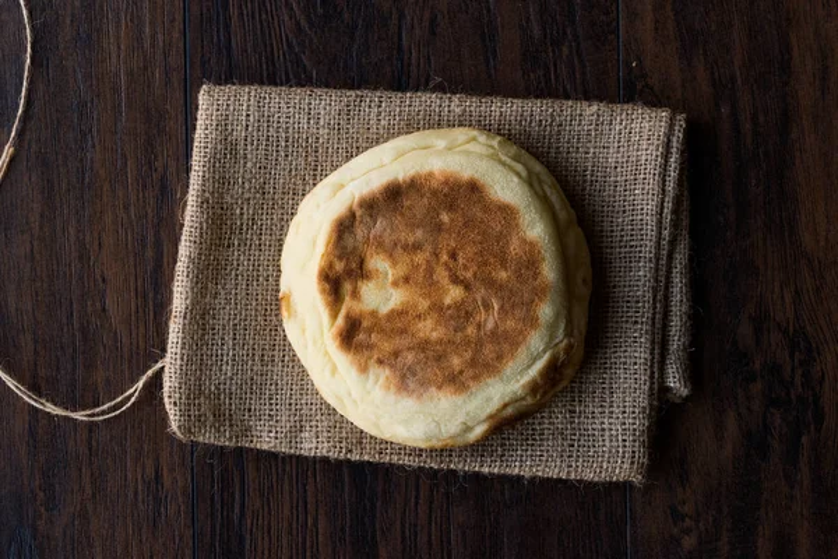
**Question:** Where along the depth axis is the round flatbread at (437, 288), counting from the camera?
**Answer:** about 57.4 centimetres

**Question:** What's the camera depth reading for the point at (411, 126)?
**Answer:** about 61.0 centimetres

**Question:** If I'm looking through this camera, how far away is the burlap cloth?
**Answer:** about 61.2 centimetres

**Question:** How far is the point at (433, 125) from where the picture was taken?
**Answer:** about 60.9 centimetres

